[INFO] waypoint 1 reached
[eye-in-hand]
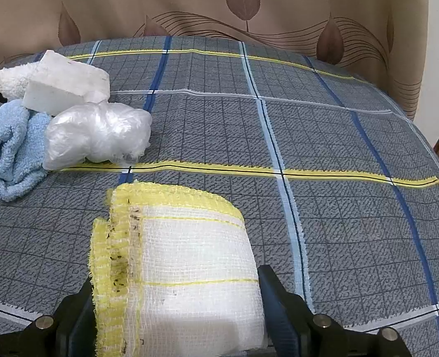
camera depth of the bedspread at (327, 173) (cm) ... 17.7
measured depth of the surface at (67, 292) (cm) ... 9.9
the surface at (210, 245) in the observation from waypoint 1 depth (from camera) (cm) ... 9.9
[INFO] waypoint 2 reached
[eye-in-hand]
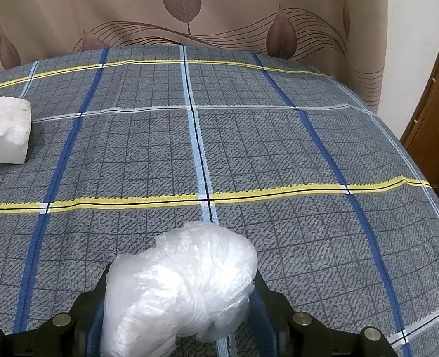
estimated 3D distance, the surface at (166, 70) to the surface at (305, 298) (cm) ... 27.3
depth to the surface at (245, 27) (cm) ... 33.1
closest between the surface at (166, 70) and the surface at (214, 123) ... surface at (214, 123)
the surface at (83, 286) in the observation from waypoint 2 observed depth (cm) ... 10.4
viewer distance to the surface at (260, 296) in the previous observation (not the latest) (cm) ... 9.4
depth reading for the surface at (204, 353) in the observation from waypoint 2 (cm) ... 9.1
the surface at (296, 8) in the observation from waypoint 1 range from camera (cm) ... 31.4
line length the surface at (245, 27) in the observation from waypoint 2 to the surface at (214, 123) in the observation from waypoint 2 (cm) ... 22.1
